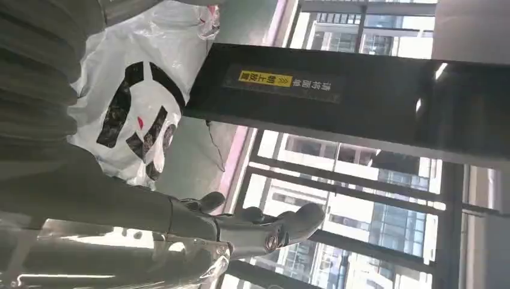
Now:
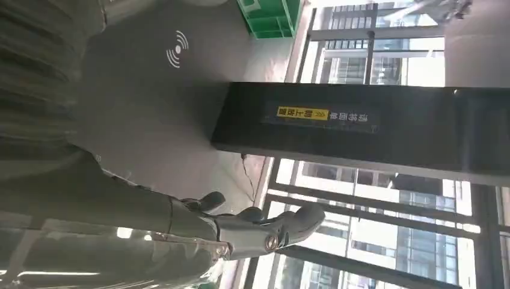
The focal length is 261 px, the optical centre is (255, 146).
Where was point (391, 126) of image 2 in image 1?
[353, 96]
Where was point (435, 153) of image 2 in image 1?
[393, 125]
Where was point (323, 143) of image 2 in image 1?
[284, 111]
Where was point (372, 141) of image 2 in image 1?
[333, 111]
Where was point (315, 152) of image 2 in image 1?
[275, 119]
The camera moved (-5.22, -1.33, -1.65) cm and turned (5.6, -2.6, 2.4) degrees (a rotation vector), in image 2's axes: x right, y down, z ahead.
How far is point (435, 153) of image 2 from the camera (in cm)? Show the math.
Same point in image 1: (393, 125)
Lens distortion: small
With the camera's turn undone = (393, 125) rotated by (-5.6, 2.6, -2.4) degrees = (407, 144)
Parallax in x = 407 − 435 = -28 px
Pixels from centre = 407 − 255 = 152 px
Depth = (focal length × move right − pixels from centre × move ahead) / parallax = (261 × (-5.22) − 152 × (-1.65)) / (-28) = (-1362.42 − (-250.8)) / (-28) = -1111.62 / (-28) = 39.7 cm
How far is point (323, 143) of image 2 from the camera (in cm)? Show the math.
Same point in image 1: (284, 111)
Lens distortion: small
With the camera's turn undone = (284, 111) rotated by (-5.6, 2.6, -2.4) degrees = (295, 135)
Parallax in x = 295 − 323 = -28 px
Pixels from centre = 295 − 255 = 40 px
Depth = (focal length × move right − pixels from centre × move ahead) / parallax = (261 × (-5.22) − 40 × (-1.65)) / (-28) = (-1362.42 − (-66)) / (-28) = -1296.42 / (-28) = 46.3 cm
